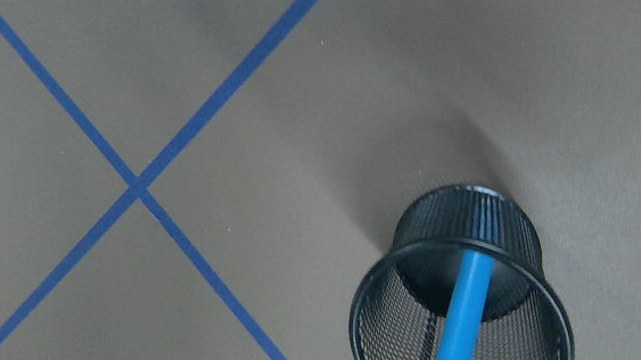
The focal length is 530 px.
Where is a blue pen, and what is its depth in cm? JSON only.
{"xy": [465, 309], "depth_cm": 23.4}
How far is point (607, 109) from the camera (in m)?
0.271
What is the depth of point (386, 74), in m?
0.304
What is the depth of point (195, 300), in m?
0.377
